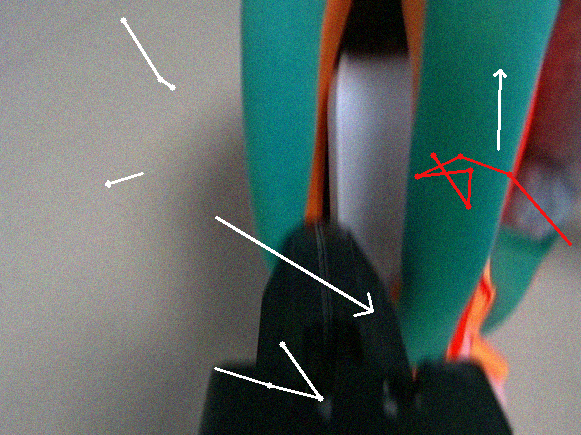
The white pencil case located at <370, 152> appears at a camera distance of 4.4 inches.
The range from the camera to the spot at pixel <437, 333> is 4.5 inches.
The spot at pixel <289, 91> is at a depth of 4.0 inches.
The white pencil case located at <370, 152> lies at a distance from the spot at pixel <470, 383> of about 2.8 inches.
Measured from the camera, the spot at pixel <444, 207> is 3.7 inches away.
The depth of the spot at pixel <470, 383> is 2.4 inches.
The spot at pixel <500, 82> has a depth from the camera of 3.1 inches.
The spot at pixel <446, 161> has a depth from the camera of 3.5 inches.
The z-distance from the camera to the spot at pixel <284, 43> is 3.7 inches.
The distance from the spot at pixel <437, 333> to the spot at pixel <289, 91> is 3.4 inches.
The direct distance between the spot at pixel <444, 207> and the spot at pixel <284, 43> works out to 2.3 inches.
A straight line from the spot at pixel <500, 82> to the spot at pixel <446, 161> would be 0.8 inches long.
